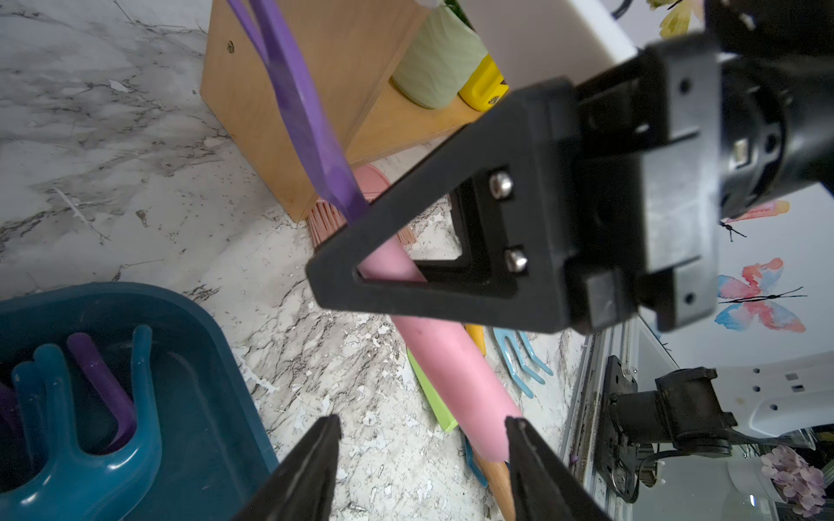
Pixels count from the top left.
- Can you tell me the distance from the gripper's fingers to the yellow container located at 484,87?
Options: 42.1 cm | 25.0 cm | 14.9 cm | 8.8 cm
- 42.1 cm
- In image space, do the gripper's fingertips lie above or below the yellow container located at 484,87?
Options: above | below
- below
